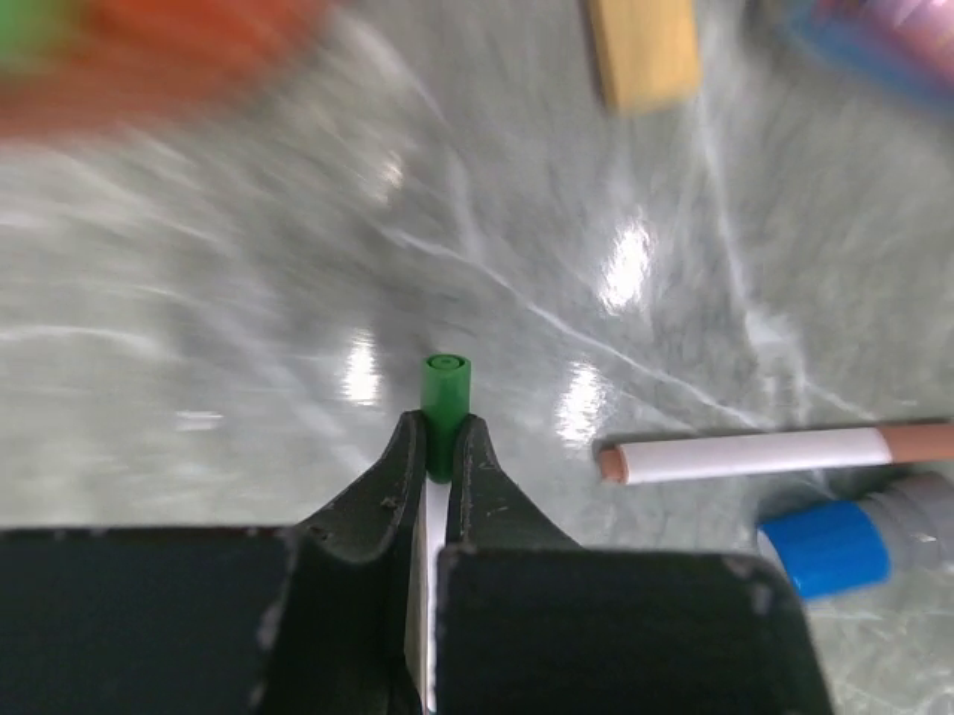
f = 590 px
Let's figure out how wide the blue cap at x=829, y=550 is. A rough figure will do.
3cm
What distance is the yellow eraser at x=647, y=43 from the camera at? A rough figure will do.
14cm
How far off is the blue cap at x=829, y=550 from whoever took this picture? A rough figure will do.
18cm
